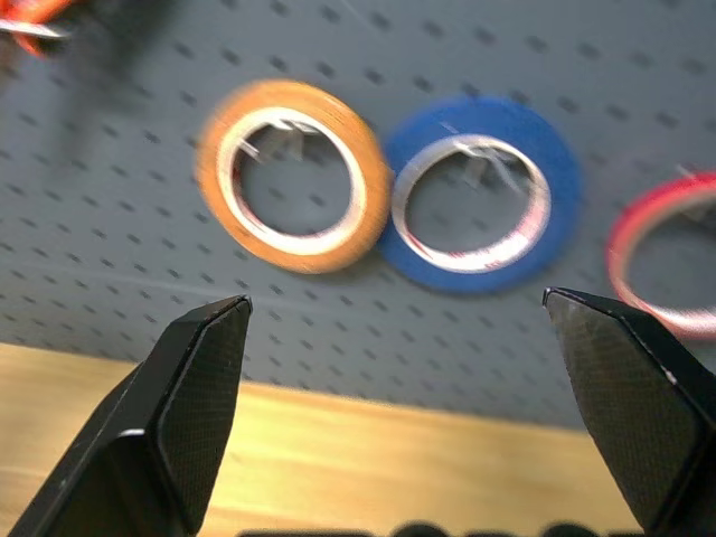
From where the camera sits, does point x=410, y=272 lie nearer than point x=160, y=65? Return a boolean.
False
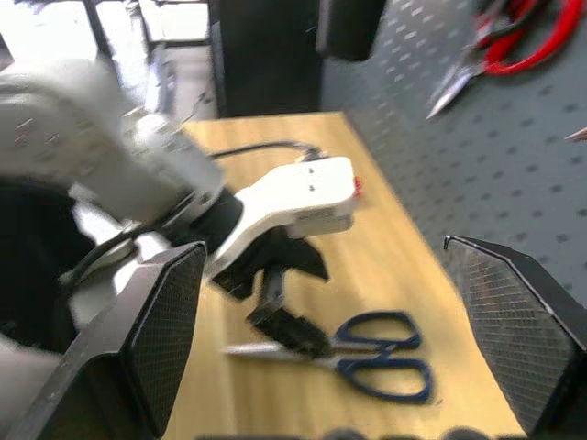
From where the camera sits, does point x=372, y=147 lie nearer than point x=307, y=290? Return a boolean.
False
